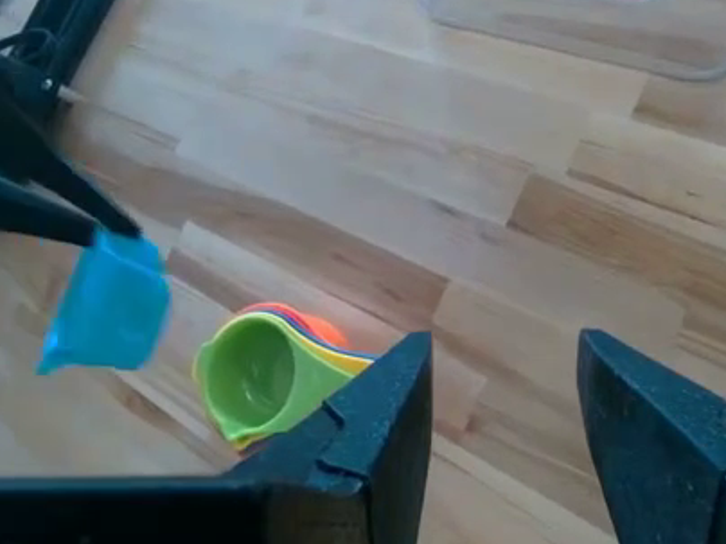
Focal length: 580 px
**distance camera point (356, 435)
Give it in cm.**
Around 6.7 centimetres

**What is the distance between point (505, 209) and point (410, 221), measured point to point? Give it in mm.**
Around 67 millimetres

